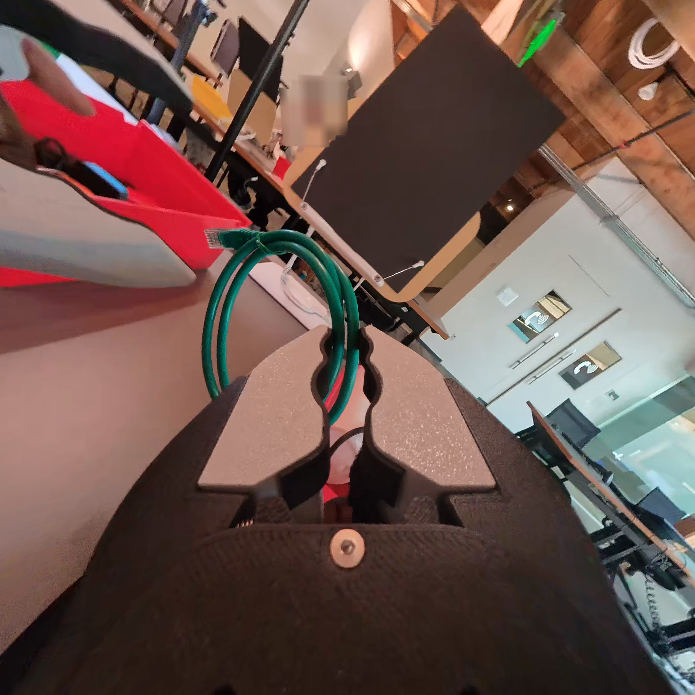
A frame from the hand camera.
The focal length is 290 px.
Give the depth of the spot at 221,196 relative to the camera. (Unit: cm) 43.8
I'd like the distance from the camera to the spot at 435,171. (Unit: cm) 53.6
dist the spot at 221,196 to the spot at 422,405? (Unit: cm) 47.8
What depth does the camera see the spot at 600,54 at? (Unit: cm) 287.4
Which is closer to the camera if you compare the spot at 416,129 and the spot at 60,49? spot at 60,49
